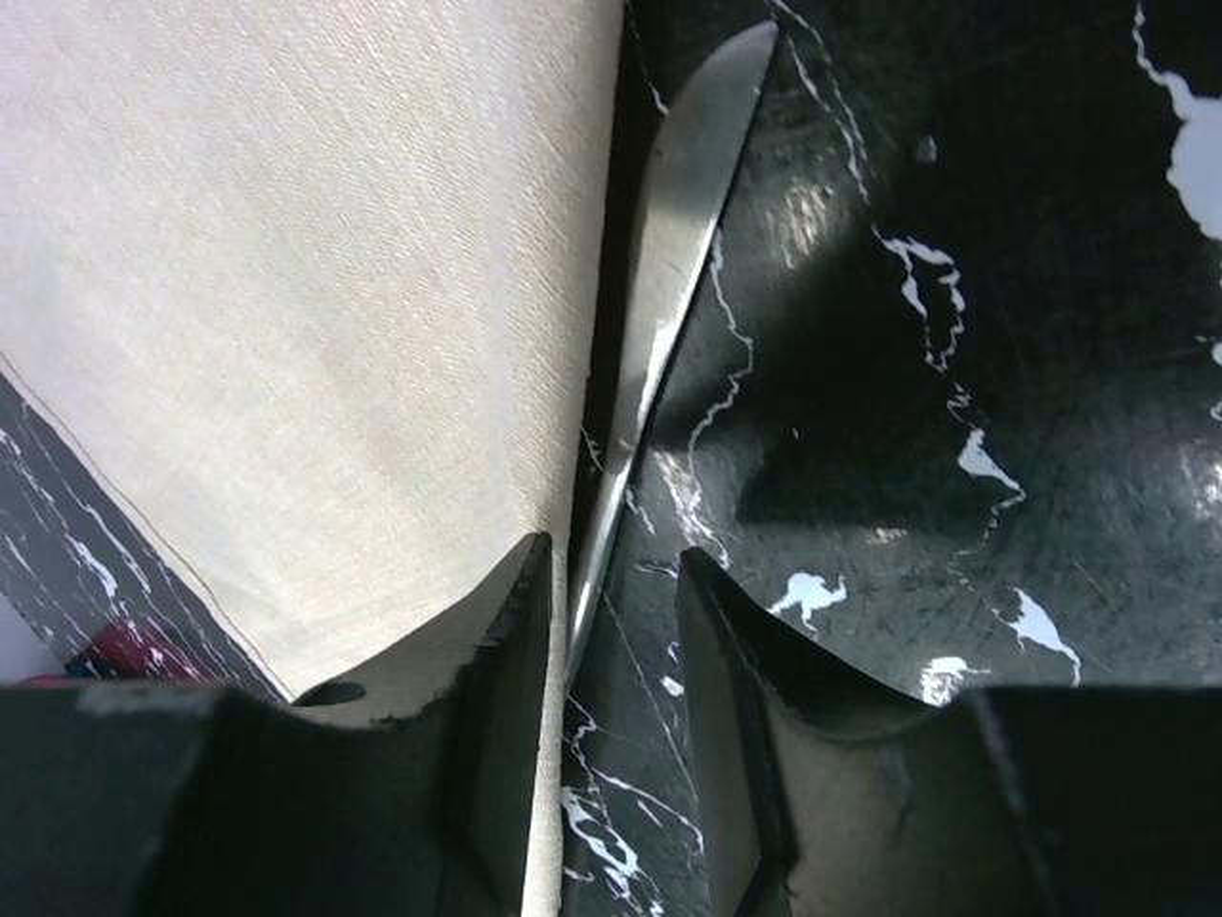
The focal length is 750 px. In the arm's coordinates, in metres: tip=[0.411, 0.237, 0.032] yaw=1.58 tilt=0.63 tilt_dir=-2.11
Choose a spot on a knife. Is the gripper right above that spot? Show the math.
Knife: pixel (701, 134)
Spot straight below the gripper: (658, 513)
Offset right in the image ≈ 0.008 m
Offset up in the image ≈ 0.078 m
Image right, in the arm's axes = (cos(yaw), sin(yaw)) = (cos(1.58), sin(1.58)) = (-0.009, 1.000)
Image up, in the arm's axes = (-sin(yaw), cos(yaw)) = (-1.000, -0.009)
Move = offset right × image right + offset up × image up = 0.008 × (-0.009, 1.000) + 0.078 × (-1.000, -0.009) = (-0.078, 0.007) m
Target = tip + move = (0.411, 0.237) + (-0.078, 0.007) = (0.333, 0.244) m
Distance to move = √((-0.078)² + 0.007²) = 0.078 m
Lined up (within 0.02 m)? 0.078 ≥ 0.02, so no
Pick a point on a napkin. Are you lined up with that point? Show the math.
Napkin: pixel (302, 228)
Spot straight below the gripper: (658, 513)
Offset right in the image ≈ -0.092 m
Offset up in the image ≈ 0.052 m
Image right, in the arm's axes = (cos(yaw), sin(yaw)) = (cos(1.58), sin(1.58)) = (-0.009, 1.000)
Image up, in the arm's axes = (-sin(yaw), cos(yaw)) = (-1.000, -0.009)
Move = offset right × image right + offset up × image up = -0.092 × (-0.009, 1.000) + 0.052 × (-1.000, -0.009) = (-0.051, -0.092) m
Target = tip + move = (0.411, 0.237) + (-0.051, -0.092) = (0.360, 0.145) m
Distance to move = √((-0.051)² + (-0.092)²) = 0.105 m
Lined up (within 0.02 m)? 0.105 ≥ 0.02, so no
